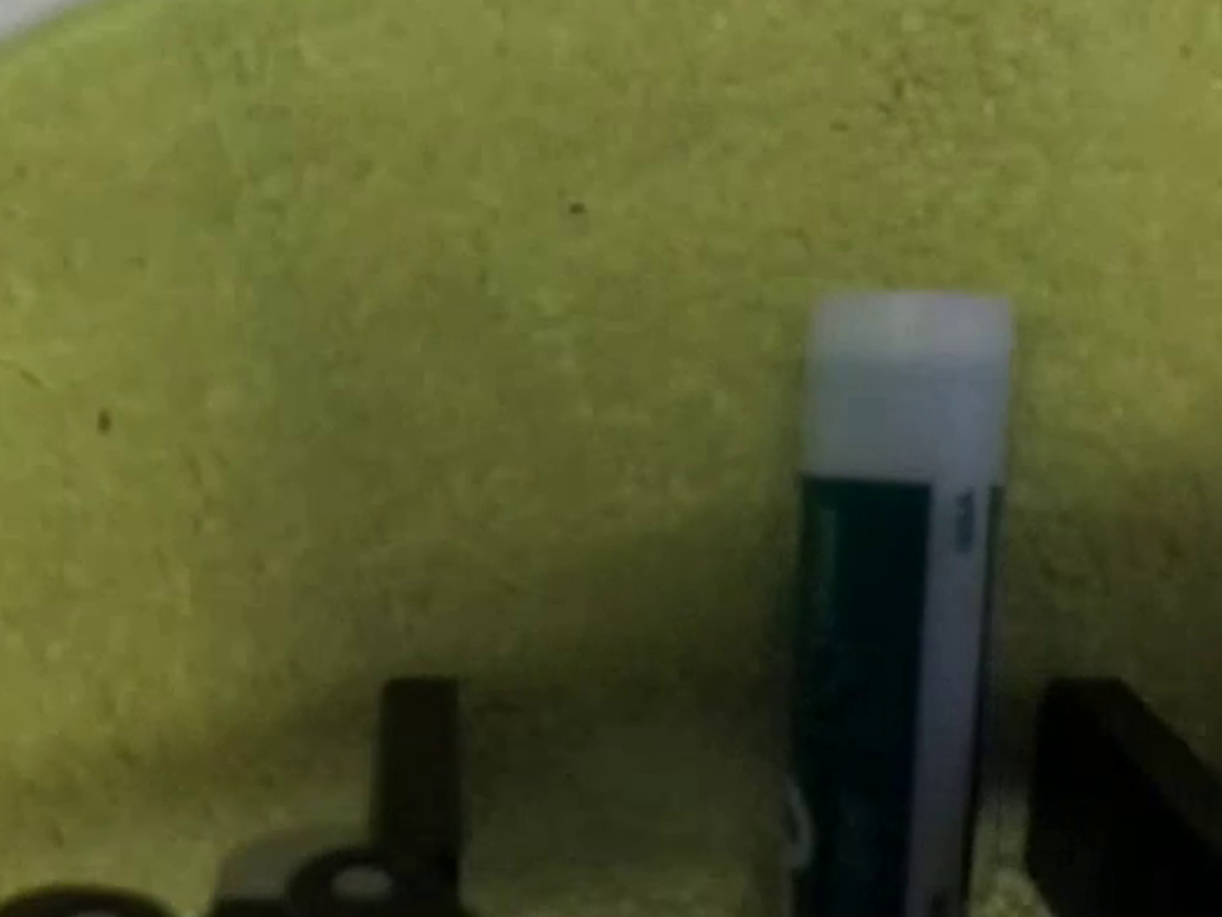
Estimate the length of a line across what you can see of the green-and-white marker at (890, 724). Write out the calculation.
Real size ≈ 1.8 cm
Opposite edges: (790, 718), (987, 731)
Apparent size = √((987 - 790)² + (731 - 718)²) = 197 px
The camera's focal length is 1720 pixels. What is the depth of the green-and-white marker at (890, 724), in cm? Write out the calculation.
Depth = focal length × real size / apparent size = 1720 × 1.8 / 197 = 15.7 cm
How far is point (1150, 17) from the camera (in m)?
0.159
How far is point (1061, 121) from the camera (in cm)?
16.0
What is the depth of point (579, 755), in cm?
17.0
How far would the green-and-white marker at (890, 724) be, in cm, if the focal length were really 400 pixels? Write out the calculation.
Depth = focal length × real size / apparent size = 400 × 1.8 / 197 = 3.7 cm
